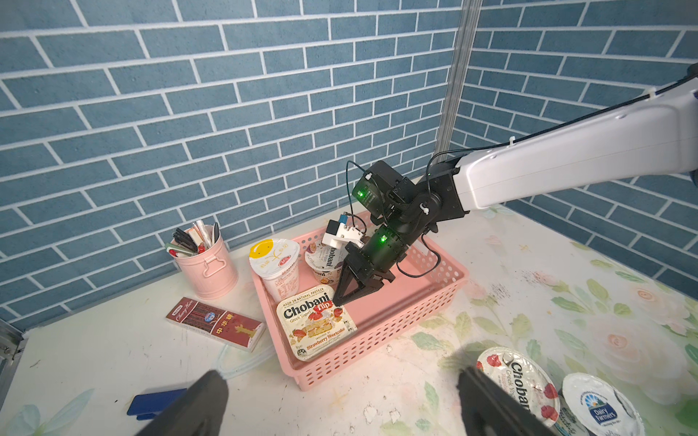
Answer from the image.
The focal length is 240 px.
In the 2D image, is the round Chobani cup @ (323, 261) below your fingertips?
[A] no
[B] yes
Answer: A
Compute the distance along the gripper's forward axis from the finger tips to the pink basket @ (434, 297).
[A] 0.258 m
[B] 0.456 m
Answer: A
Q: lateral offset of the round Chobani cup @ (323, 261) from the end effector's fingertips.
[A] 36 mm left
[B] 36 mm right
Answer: A
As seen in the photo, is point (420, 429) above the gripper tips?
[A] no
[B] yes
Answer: A
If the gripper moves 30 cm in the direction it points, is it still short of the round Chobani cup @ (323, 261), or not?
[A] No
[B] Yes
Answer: B
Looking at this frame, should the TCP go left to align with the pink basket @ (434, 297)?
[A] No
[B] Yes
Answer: A
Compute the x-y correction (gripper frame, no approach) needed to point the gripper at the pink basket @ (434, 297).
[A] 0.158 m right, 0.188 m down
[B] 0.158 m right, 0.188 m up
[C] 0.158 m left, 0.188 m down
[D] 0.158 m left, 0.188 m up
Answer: A
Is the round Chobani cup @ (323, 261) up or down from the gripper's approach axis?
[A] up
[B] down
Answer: B
